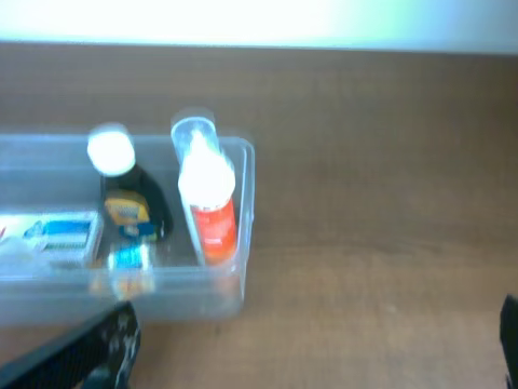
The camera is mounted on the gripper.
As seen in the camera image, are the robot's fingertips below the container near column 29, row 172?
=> Yes.
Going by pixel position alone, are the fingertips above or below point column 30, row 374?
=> The fingertips appear above point column 30, row 374 in the shot.
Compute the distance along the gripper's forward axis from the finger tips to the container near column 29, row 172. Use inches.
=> Moving straight along its axis, the tool tip reaches the level of the container near column 29, row 172 after 8.4 inches.
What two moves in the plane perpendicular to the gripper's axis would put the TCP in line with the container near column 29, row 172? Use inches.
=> The alignment correction needed for the container near column 29, row 172 in the gripper frame is 9.7 inches to the left and 1.6 inches down.
